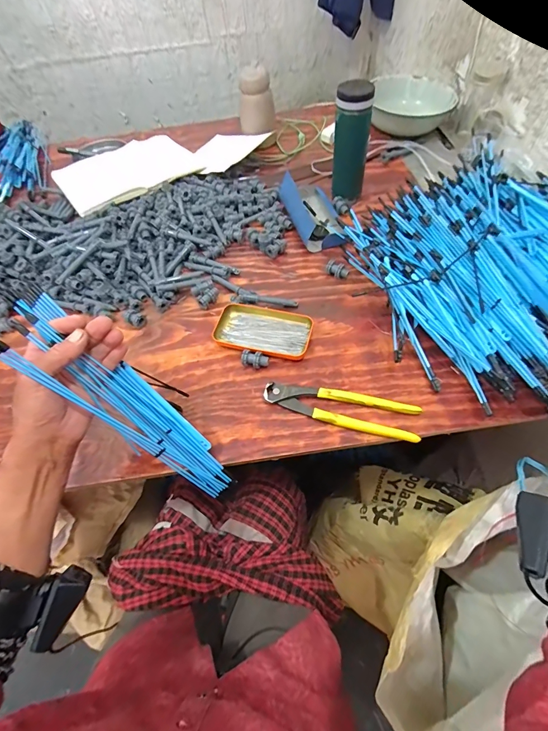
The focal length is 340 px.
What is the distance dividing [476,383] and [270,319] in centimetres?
30.3

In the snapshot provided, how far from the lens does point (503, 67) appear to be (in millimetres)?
729

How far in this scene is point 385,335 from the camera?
519 millimetres

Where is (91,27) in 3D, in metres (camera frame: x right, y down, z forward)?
(-0.793, -1.470, 1.530)

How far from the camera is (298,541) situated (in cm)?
59.7

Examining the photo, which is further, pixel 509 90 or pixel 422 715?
pixel 509 90

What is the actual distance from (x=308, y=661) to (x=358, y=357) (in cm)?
43.0

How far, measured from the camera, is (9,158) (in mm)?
818

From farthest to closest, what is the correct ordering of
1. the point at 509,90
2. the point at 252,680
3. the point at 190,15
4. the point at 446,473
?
the point at 190,15
the point at 446,473
the point at 509,90
the point at 252,680

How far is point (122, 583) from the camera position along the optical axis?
0.560 meters

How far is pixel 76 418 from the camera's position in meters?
0.350

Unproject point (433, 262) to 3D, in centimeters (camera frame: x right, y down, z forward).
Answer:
(23.0, -14.8, 49.2)

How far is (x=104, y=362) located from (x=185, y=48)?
1.910 meters

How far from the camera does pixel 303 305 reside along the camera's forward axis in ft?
1.847

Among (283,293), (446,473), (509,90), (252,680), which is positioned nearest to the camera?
(252,680)

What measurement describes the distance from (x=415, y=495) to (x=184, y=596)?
1.684ft

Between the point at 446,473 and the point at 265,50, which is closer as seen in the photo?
the point at 446,473

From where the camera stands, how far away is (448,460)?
1.018m

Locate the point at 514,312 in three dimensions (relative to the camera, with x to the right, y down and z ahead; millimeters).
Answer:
(314, -69, 445)

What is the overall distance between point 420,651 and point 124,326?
2.135 ft

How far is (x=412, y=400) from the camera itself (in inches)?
18.17

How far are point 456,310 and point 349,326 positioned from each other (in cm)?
14.9
